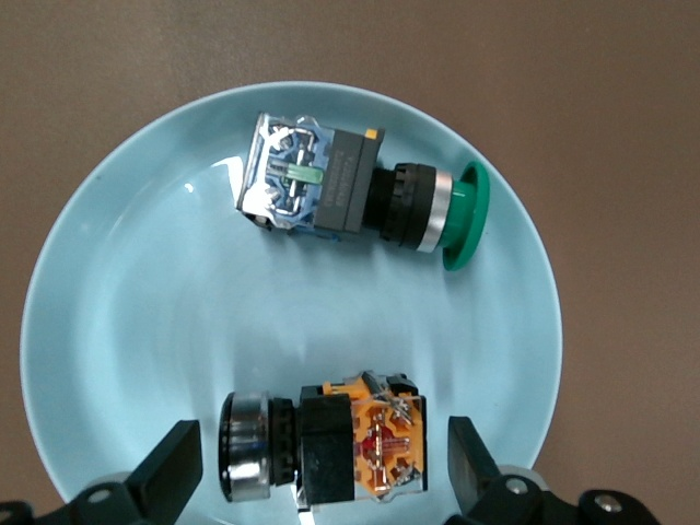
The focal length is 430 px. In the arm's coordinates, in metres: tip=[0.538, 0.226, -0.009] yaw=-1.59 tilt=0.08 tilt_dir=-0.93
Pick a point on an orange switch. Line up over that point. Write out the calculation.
Orange switch: pixel (328, 448)
Spot straight below the gripper: (326, 427)
Offset right in the image ≈ 0.000 m
Offset up in the image ≈ 0.005 m (as if seen from straight overhead; perspective puts the point's pixel below the landing spot)
Image right, in the arm's axes = (cos(yaw), sin(yaw)) = (cos(-1.59), sin(-1.59)) = (-0.019, -1.000)
Image up, in the arm's axes = (-sin(yaw), cos(yaw)) = (1.000, -0.019)
Move = offset right × image right + offset up × image up = 0.000 × (-0.019, -1.000) + 0.005 × (1.000, -0.019) = (0.005, 0.000) m
Goal = tip + move = (0.538, 0.226) + (0.005, 0.000) = (0.543, 0.226) m
Length of the move = √(0.005² + 0.000²) = 0.005 m
Lined up to begin with (within 0.02 m)? 0.005 < 0.02, so yes
